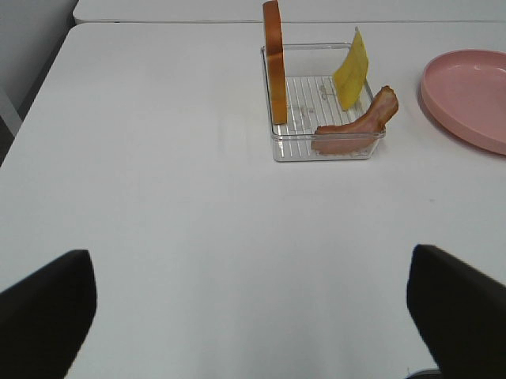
The bacon strip @ [383, 106] appears at a camera distance of 45.1 centimetres.
The side offset from the fingertips to the bacon strip @ [383, 106] works out to 15.7 centimetres right.
